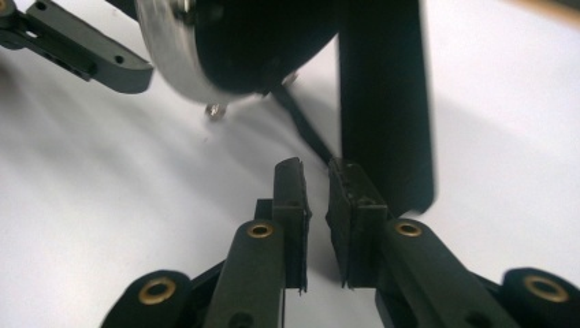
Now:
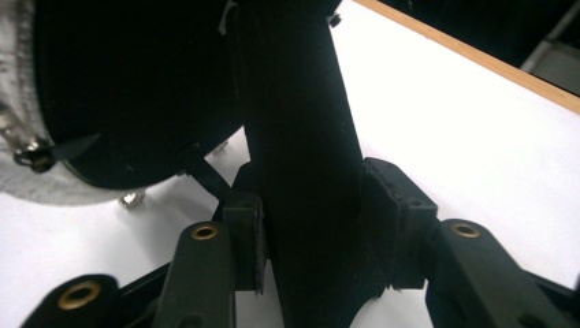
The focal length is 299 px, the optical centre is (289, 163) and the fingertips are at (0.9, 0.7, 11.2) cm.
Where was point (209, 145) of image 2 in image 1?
[286, 68]
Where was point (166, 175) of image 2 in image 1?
[249, 89]
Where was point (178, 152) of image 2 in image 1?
[262, 64]
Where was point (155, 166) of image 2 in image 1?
[244, 73]
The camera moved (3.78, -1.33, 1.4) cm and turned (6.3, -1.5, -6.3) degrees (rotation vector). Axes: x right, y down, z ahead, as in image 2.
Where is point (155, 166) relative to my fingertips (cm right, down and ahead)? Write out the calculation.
In image 1: (244, 73)
Lens distortion: small
Corrected for the turn = (244, 73) rotated by (-6.3, 1.5, 6.3) degrees = (261, 104)
Parallax in x = 261 − 155 = 106 px
Pixels from centre = 261 − 289 = -28 px
Depth = (focal length × move right − pixels from centre × move ahead) / parallax = (299 × 3.78 − (-28) × 1.4) / 106 = (1130.22 − (-39.2)) / 106 = 1169.42 / 106 = 11.0 cm
Right of the camera = (x − centre x) × depth / focal length = (155 − 289) × 11.0 / 299 = -4.9 cm
Down from the camera = (y − centre y) × depth / focal length = (166 − 163) × 11.0 / 299 = 0.1 cm
Offset = (right, down, depth) − fingertips = (-4.9, 0.1, 11.0) − (0.9, 0.7, 11.2) = (-5.8, -0.6, -0.2) cm
Is that point where the fingertips would close? no
